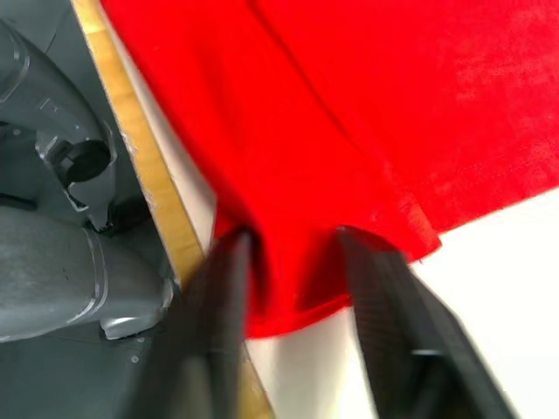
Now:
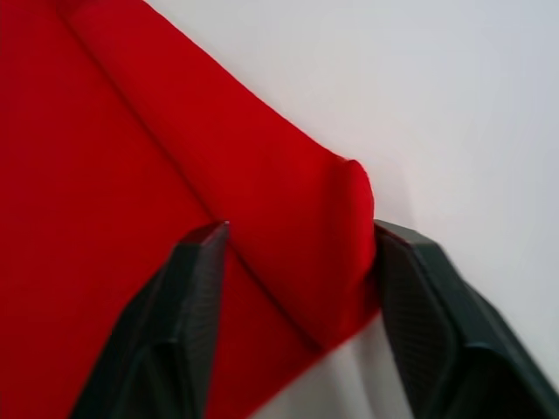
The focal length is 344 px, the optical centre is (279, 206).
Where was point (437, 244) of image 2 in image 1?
on the gripper
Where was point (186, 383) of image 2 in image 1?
on the gripper
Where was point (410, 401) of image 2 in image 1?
on the gripper
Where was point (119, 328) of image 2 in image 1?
on the gripper
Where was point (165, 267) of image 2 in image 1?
on the gripper
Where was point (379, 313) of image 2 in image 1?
on the gripper
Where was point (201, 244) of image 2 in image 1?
on the gripper
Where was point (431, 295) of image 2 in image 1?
on the gripper
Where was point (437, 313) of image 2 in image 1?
on the gripper
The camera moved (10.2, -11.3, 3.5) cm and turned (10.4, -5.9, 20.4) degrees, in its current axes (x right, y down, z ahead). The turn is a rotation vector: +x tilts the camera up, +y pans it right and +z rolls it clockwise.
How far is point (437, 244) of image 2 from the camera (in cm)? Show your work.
In image 1: it moves with the camera, so can't triangulate
Estimated depth ~ 7.3 cm
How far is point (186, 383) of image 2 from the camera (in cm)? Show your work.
In image 1: it moves with the camera, so can't triangulate
Estimated depth ~ 6.4 cm
